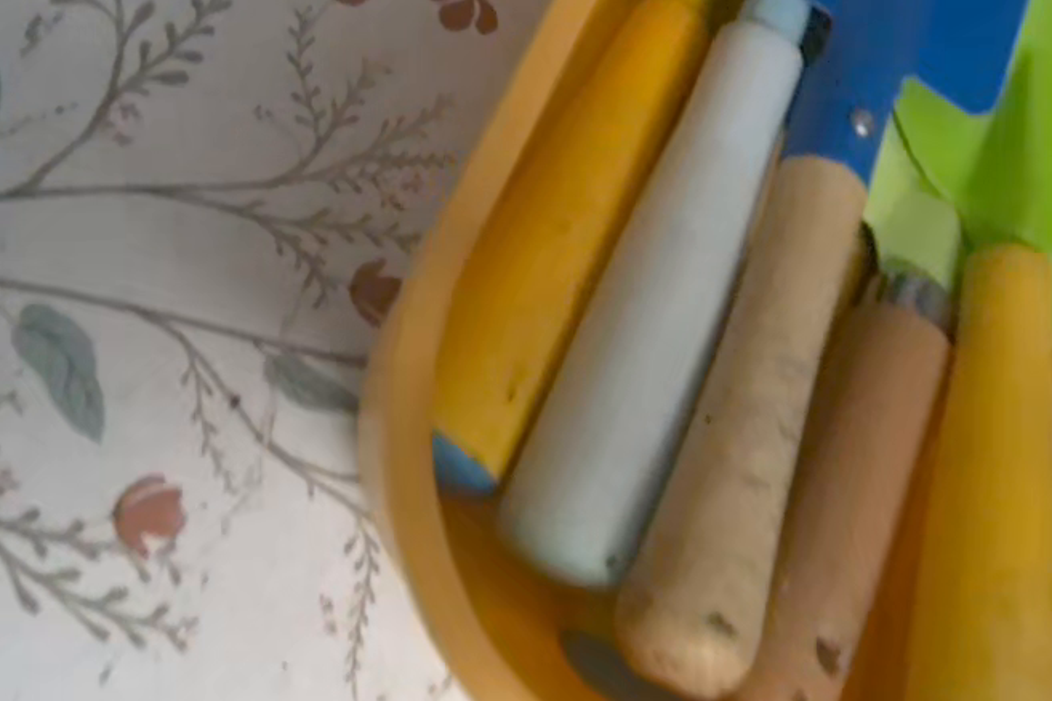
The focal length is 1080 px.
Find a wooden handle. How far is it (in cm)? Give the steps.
Pixel: (708, 554)
Edges: (671, 688), (808, 157)
Size in the image = √((808 - 671)² + (688 - 157)²) = 548 px
Actual size ≈ 9.0 cm
Distance = focal length × actual size / size in the image = 1080 × 9.0 / 548 = 17.7 cm
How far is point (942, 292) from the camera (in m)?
0.216
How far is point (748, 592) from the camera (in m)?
0.166
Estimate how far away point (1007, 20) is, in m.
0.223
